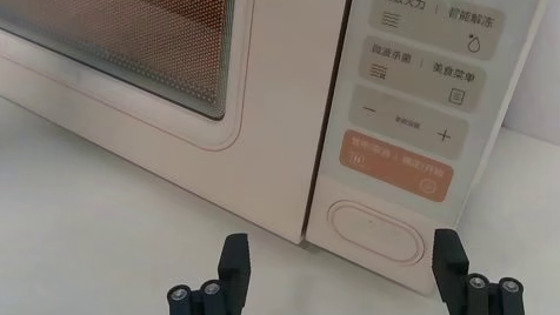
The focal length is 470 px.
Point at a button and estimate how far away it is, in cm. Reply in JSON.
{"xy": [378, 232], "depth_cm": 26.1}
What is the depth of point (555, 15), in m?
0.461
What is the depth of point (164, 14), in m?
0.279
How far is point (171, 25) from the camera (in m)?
0.280
